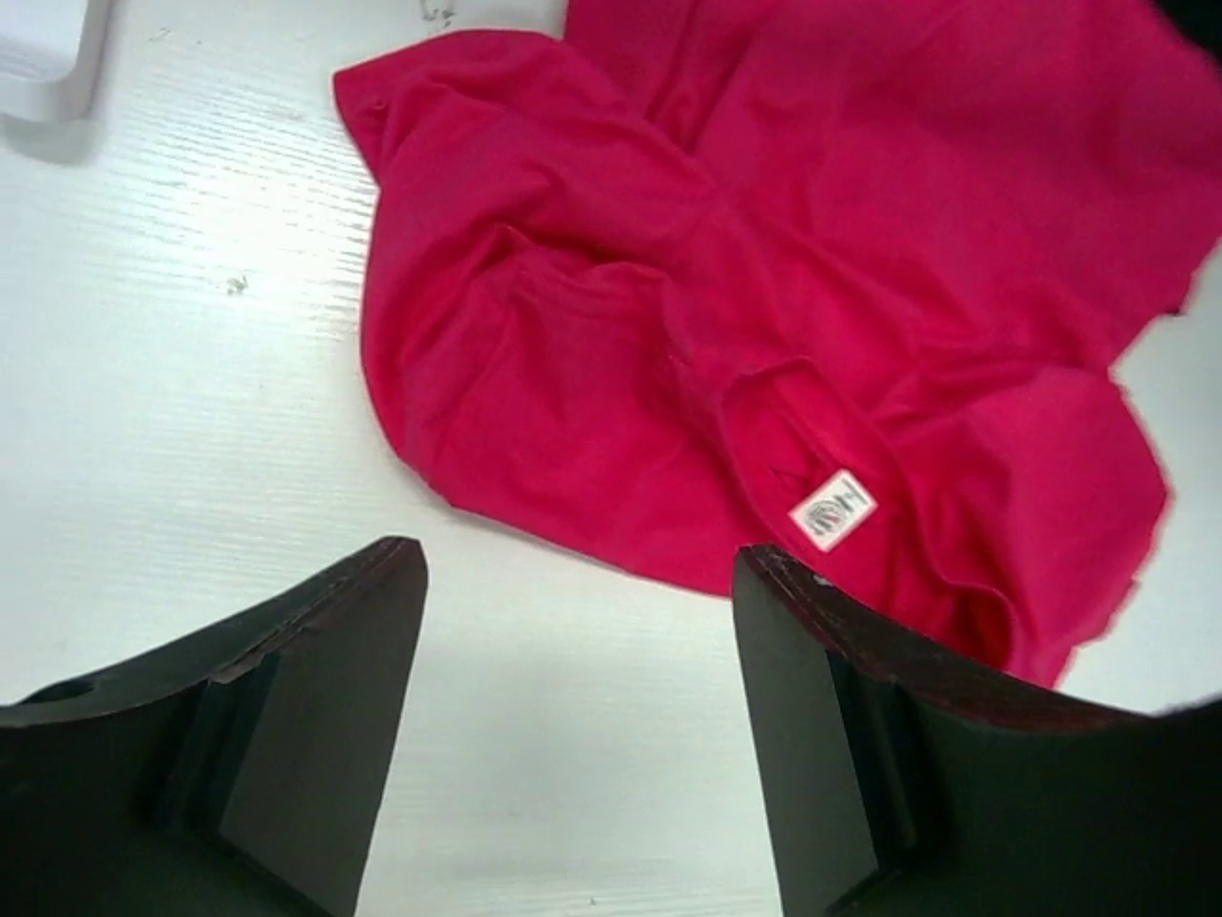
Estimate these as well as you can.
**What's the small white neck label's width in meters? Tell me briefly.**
About 0.033 meters, judging by the image.

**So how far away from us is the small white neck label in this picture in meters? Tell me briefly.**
About 0.341 meters.

